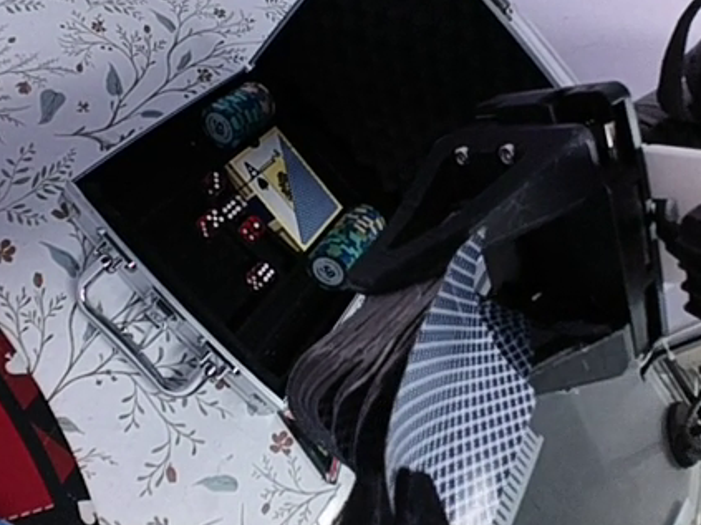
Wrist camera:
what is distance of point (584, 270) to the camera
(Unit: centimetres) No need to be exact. It's roughly 18 cm from the lens.
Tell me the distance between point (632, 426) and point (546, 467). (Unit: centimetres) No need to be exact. Approximately 23 cm.
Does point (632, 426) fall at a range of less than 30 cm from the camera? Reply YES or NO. NO
